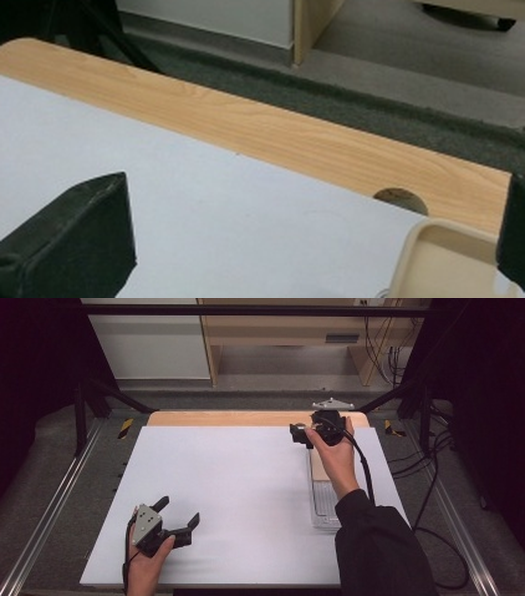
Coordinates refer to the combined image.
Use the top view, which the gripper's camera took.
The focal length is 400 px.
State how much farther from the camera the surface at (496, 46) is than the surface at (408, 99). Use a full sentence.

Depth-wise, the surface at (496, 46) exceeds the surface at (408, 99) by 22.4 centimeters.

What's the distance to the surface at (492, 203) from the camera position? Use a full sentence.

The surface at (492, 203) sits 33.7 centimeters from the camera.

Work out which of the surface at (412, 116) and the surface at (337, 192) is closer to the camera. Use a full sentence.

Looking at the surface at (412, 116) and the surface at (337, 192), the camera sits closer to the surface at (337, 192).

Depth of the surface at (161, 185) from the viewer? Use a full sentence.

The camera is separated from the surface at (161, 185) by 34.0 centimeters.

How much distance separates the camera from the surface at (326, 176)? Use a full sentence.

The range from the camera to the surface at (326, 176) is 36.9 centimeters.

